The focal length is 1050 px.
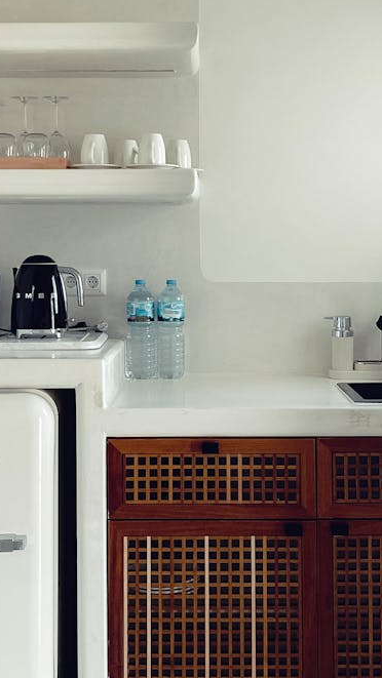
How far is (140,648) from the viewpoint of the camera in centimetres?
259

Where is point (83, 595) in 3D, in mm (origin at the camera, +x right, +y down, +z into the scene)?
(-260, 622, 2545)

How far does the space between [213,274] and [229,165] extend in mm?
341

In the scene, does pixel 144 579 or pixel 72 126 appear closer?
pixel 144 579

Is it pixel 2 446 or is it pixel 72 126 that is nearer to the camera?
pixel 2 446

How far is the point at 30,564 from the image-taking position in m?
2.48

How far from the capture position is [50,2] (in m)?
3.25

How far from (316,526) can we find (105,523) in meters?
0.52

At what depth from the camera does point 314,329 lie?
3305mm

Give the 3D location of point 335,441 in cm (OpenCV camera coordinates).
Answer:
(35, 25, 258)

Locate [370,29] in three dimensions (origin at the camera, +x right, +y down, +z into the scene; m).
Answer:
(0.55, -0.96, 3.26)

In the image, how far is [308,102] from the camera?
3.27m

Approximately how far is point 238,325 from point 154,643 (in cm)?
109

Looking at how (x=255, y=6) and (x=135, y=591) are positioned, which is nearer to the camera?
(x=135, y=591)

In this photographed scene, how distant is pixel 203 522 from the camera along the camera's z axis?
2.58m

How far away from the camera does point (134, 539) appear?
258 centimetres

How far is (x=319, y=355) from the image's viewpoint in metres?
3.31

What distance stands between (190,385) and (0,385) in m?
0.66

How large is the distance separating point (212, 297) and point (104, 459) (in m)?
0.89

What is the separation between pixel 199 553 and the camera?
8.49 ft

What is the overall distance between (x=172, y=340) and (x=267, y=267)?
15.1 inches
